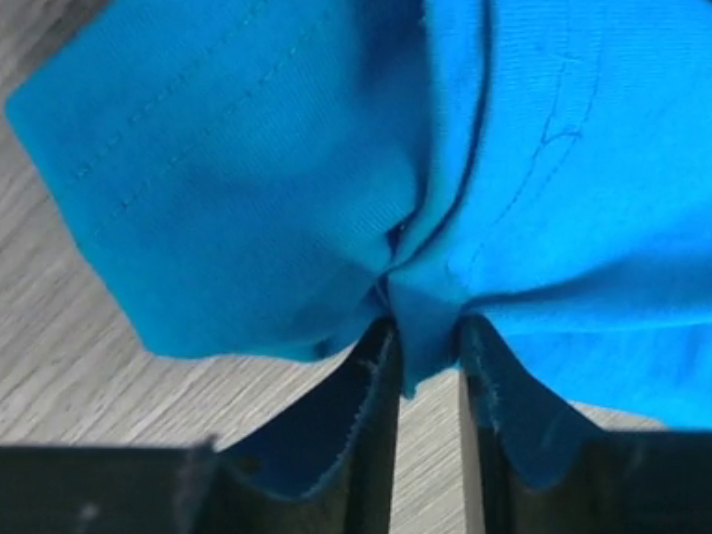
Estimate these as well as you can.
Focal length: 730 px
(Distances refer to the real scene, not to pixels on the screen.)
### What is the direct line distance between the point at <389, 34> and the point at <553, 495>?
7.1 centimeters

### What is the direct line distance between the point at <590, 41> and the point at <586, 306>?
6.4 centimeters

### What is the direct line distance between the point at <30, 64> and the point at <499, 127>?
6.4 centimeters

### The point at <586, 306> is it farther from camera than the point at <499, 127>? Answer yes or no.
yes

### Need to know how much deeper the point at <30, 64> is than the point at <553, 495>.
5.9 centimeters

